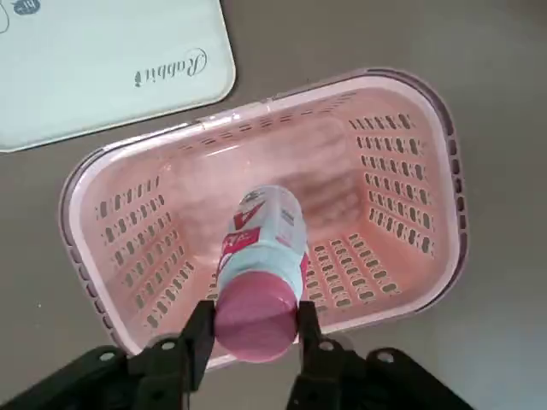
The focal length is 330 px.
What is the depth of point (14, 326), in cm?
44.3
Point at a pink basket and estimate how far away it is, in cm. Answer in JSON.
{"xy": [361, 144], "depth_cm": 37.6}
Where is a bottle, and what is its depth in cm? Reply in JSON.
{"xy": [262, 264], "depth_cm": 16.2}
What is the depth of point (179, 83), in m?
0.378
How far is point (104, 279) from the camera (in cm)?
25.5
